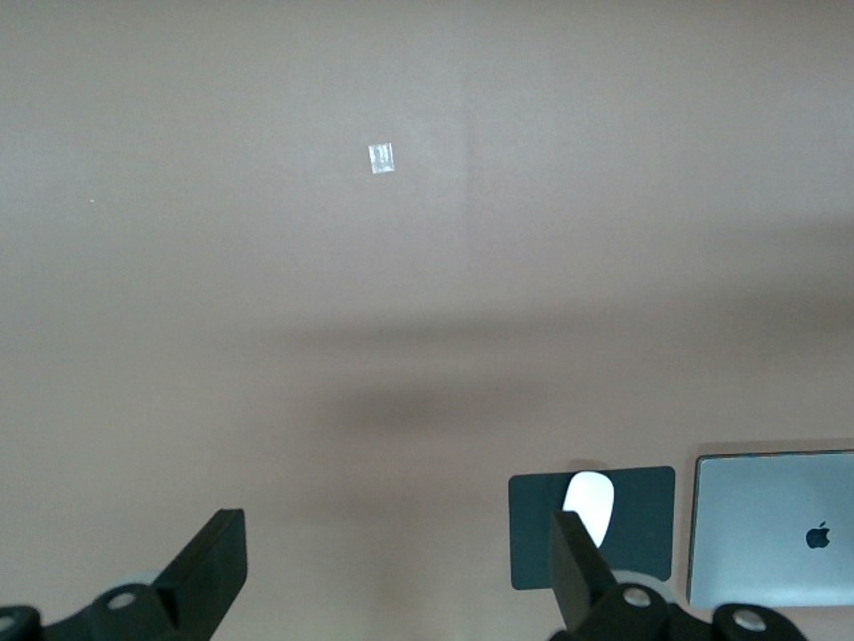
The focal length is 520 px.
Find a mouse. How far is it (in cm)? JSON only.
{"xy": [589, 506], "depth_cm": 63.1}
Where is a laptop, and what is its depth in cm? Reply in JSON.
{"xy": [775, 528], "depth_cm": 64.2}
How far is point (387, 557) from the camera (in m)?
0.66
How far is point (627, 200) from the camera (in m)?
0.57
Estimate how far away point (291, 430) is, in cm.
62.3
